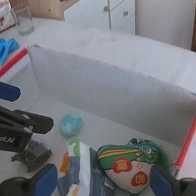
The printed packet located at 79,182 has a depth from the camera of 0.24 m.
Along the camera's viewing axis, the stuffed pouch located at 128,167 is 0.26 m out.
The Euclidean distance from the stuffed pouch located at 128,167 to the printed packet located at 79,182 measures 0.06 m.
The distance between the lens and the spot at 145,190 is 0.27 m.
Between the spot at 147,148 and the spot at 120,141, the distance is 0.06 m.
Between the spot at 195,124 and the spot at 120,141, the one that comes first in depth is the spot at 195,124.
The spot at 147,148 appears at a camera distance of 0.28 m.
